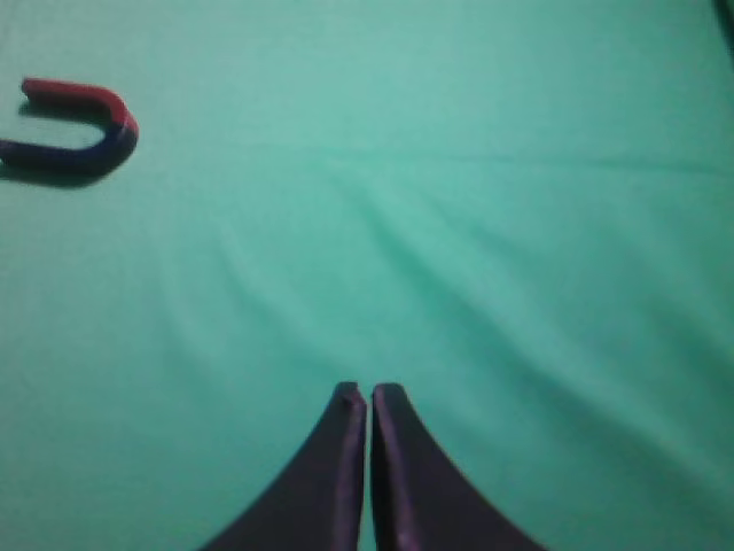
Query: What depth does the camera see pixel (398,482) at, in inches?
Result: 3.0
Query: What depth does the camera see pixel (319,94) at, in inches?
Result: 16.8
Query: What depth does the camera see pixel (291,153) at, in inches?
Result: 16.1
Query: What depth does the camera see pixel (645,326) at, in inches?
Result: 14.6
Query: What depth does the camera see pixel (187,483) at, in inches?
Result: 13.2
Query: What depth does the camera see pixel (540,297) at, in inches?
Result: 14.8
